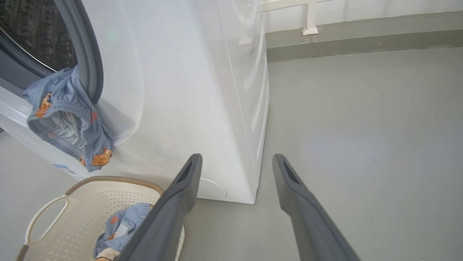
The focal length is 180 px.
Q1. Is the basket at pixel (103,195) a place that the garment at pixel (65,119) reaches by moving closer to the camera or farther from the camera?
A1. Farther.

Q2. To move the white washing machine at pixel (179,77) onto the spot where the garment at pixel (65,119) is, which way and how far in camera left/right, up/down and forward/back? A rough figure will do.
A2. 0.22 meters to the left, 0.04 meters down and 0.09 meters forward.

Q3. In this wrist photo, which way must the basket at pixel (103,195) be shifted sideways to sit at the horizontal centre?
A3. Right.

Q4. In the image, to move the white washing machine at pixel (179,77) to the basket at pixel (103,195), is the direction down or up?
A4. Down.

